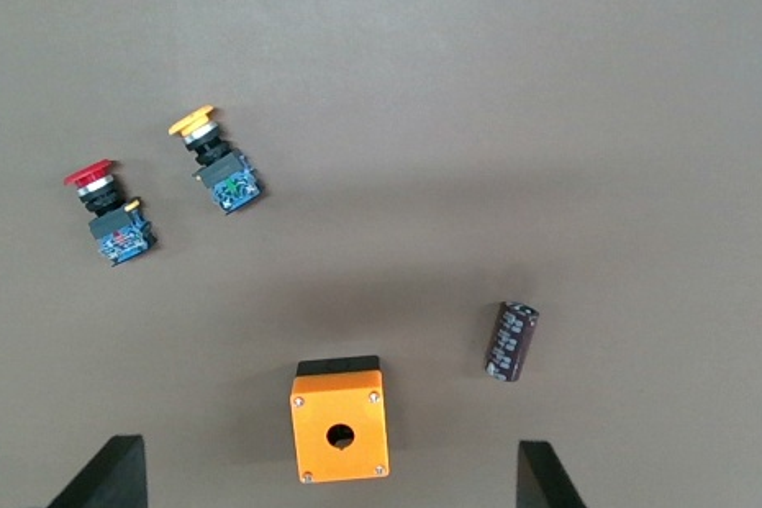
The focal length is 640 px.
Is the orange box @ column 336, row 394 left or right of the robot hand? Left.
How far does the hand need to go straight ahead to be even with the orange box? 31.5 cm.
